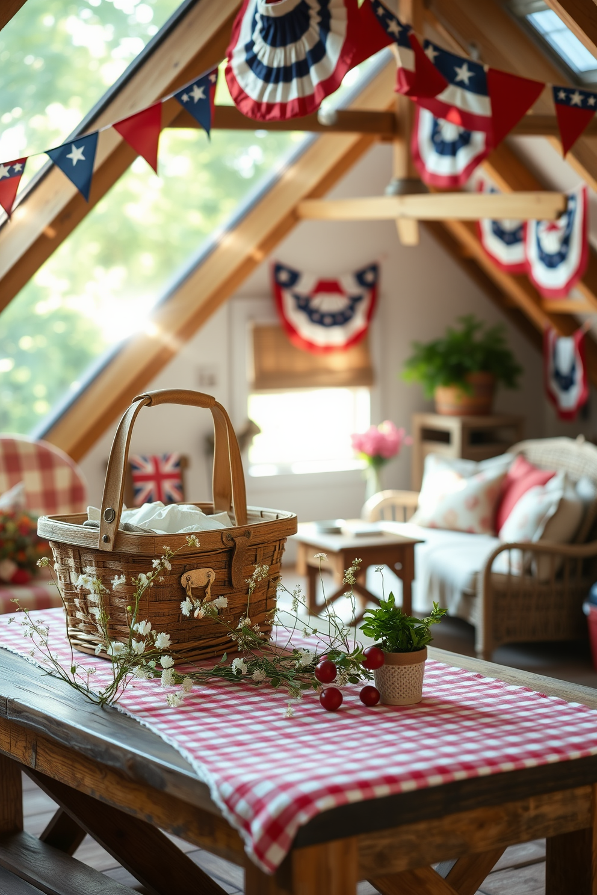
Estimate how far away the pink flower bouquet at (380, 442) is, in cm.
550.0
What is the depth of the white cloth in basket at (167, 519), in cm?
200.4
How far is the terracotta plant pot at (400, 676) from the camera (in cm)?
167.7
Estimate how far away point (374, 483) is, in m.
5.59
